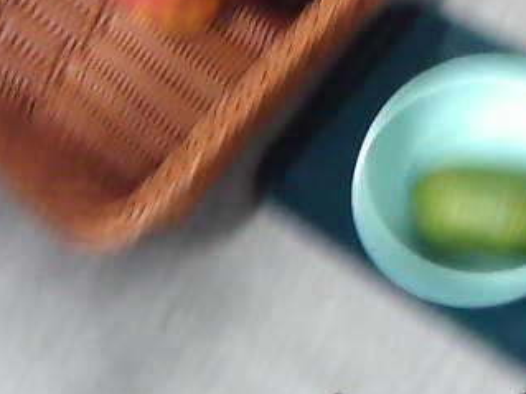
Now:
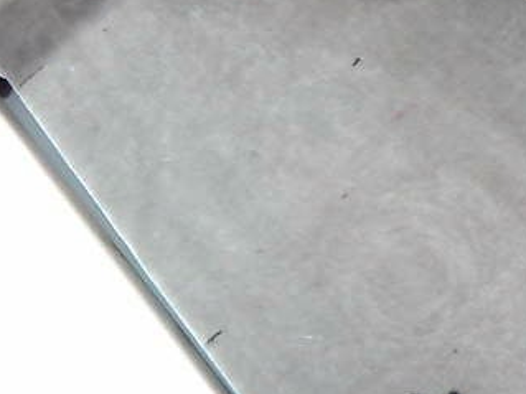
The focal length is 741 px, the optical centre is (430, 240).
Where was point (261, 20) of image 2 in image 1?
[70, 281]
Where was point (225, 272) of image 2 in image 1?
out of view
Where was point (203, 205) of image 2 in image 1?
out of view
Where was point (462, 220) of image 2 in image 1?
out of view
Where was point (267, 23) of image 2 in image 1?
[77, 285]
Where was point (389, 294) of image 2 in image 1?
out of view
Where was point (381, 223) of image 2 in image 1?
out of view
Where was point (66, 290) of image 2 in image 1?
out of view
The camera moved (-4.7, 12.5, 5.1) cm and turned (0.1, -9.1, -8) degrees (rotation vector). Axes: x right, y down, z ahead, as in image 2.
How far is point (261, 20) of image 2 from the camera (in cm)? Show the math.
In image 1: (70, 281)
Lens distortion: small
Without the rotation = (70, 281) rotated by (-0.1, 9.1, 8) degrees = (204, 240)
Shift in y = 240 - 20 = 220 px
Pixels from centre = 240 - 240 = 0 px
Depth = (focal length * move down - pixels from centre * move ahead) / shift = (741 * 12.5 - 0 * 5.1) / 220 = (9262.5 - 0) / 220 = 9262.5 / 220 = 42.1 cm
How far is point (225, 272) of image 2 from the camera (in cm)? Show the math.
In image 1: out of view, so can't triangulate
Depth by eye ≈ 36.4 cm
